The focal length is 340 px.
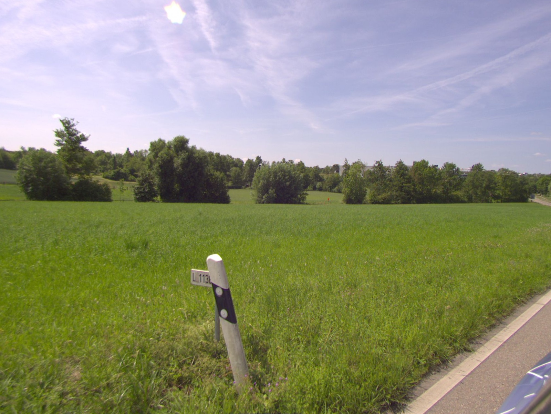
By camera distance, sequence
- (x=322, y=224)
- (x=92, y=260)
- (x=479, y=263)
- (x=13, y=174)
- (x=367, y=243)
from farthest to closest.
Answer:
1. (x=13, y=174)
2. (x=322, y=224)
3. (x=367, y=243)
4. (x=479, y=263)
5. (x=92, y=260)

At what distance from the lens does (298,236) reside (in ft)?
35.7

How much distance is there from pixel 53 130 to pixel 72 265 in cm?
6279

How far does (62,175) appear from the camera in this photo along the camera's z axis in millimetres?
55757

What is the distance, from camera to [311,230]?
13.2 metres

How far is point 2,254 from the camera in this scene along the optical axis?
634cm

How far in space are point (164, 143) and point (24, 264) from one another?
2648 inches

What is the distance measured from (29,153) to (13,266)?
60.3 m

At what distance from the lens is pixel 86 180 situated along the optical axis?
5936 cm

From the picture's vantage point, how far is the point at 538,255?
8.89 meters

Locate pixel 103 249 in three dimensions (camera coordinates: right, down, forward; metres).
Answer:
(-3.78, 0.90, 7.38)

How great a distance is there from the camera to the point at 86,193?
58766mm

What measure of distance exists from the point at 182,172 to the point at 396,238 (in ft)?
200

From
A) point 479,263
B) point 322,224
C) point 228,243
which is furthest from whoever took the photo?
point 322,224

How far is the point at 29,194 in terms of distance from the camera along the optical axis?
53.5 meters

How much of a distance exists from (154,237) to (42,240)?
8.68 feet

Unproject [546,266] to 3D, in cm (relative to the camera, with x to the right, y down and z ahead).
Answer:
(571, 120, 742)

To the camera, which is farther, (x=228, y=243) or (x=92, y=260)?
(x=228, y=243)

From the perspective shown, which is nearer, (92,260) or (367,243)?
(92,260)

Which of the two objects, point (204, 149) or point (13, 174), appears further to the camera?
point (204, 149)

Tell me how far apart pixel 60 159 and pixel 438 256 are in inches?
2433

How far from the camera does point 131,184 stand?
65.7 meters

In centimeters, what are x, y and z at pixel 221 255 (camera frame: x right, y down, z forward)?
(-119, 103, 753)
